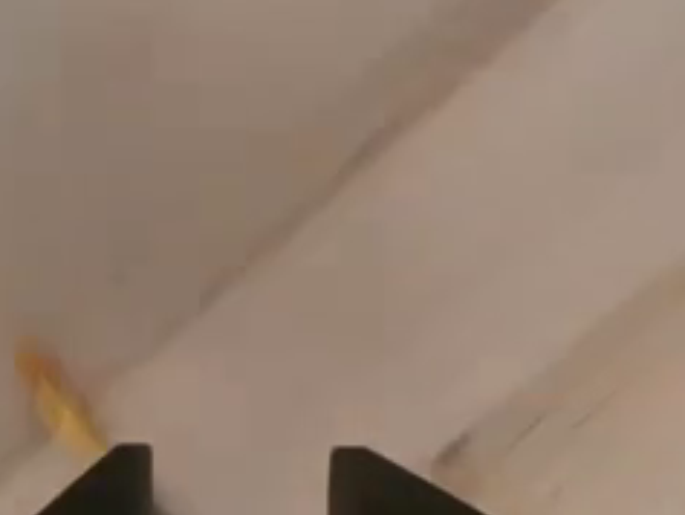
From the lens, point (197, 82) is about 141 millimeters away.
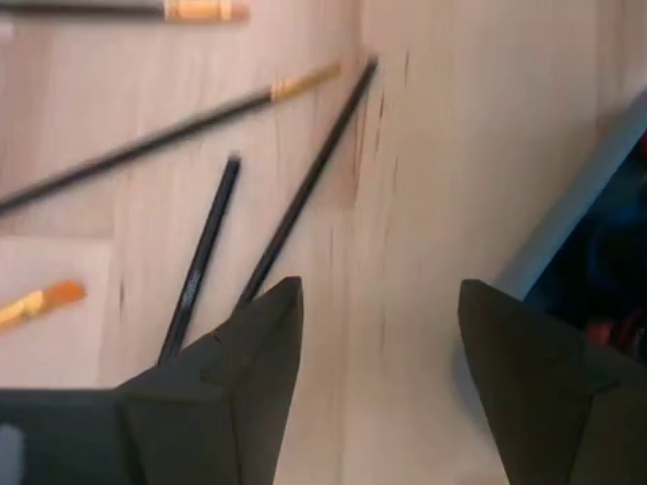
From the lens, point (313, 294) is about 175 millimeters away.
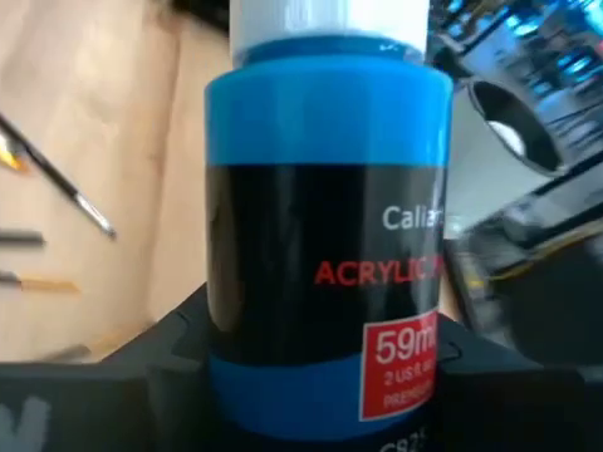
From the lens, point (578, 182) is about 3016 millimeters away.
